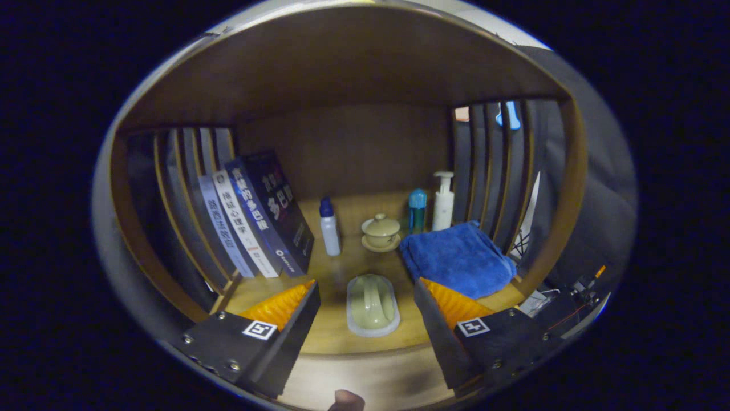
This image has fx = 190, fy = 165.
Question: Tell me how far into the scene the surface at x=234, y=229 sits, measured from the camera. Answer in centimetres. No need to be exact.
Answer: 26

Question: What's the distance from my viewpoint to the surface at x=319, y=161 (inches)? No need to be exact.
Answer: 15

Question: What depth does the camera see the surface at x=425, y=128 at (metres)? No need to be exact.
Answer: 0.39

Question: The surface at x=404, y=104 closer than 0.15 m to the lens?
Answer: nope

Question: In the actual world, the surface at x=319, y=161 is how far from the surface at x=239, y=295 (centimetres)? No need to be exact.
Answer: 36

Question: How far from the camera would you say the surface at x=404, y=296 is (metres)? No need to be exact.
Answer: 0.27

